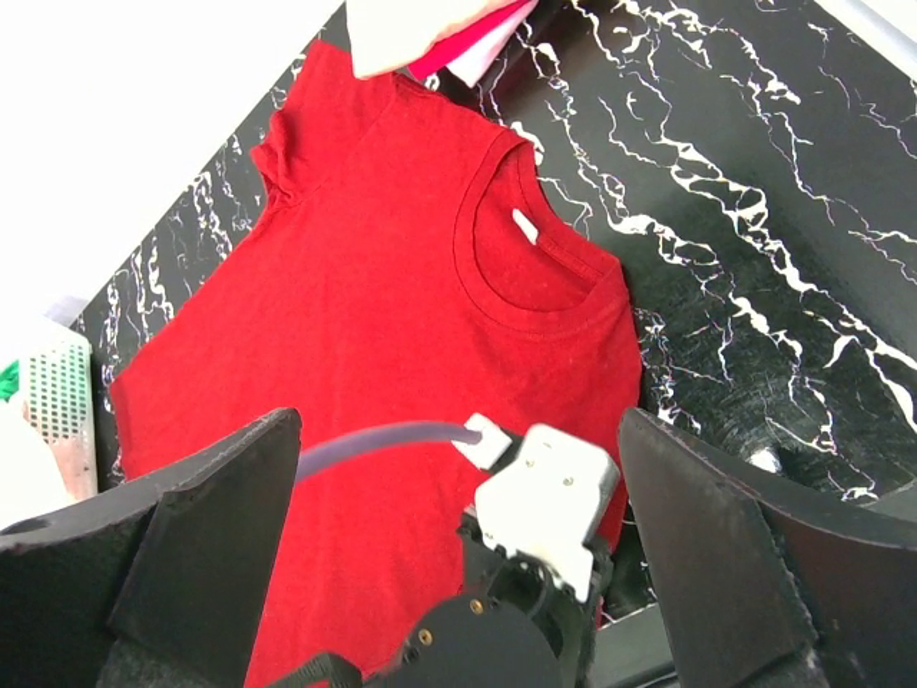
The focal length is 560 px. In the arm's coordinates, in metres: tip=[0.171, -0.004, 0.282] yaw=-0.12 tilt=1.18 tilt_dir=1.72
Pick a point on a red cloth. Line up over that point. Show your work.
Red cloth: at (387, 297)
Where the gripper would land: (686, 458)
Gap right in the picture ~ -0.256 m
Gap up in the picture ~ 0.157 m
Picture right, in the arm's axes = (cos(yaw), sin(yaw)) = (cos(-0.12), sin(-0.12)) = (0.993, -0.120)
Picture up, in the arm's axes = (-sin(yaw), cos(yaw)) = (0.120, 0.993)
Move = gap right * picture right + gap up * picture up = -0.256 * (0.993, -0.120) + 0.157 * (0.120, 0.993) = (-0.235, 0.187) m
New position = tip + move = (0.171, -0.004) + (-0.235, 0.187) = (-0.064, 0.183) m
Length of the move = sqrt((-0.235)**2 + 0.187**2) = 0.300 m
Lined up to begin with (within 0.02 m)? 0.300 >= 0.02, so no
